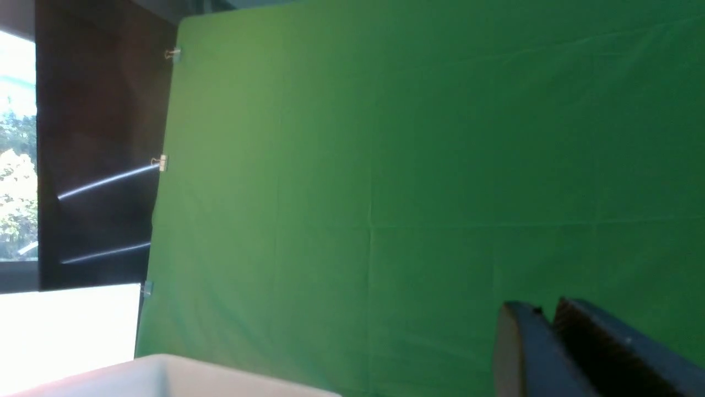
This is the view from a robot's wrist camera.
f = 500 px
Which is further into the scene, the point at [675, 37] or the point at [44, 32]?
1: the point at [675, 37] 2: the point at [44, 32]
2
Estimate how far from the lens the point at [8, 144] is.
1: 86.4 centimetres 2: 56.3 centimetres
1
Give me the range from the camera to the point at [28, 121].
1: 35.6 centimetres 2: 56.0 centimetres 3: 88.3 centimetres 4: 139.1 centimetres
3
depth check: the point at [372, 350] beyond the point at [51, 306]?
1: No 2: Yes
1
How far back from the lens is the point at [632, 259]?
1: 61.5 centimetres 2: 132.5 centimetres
1
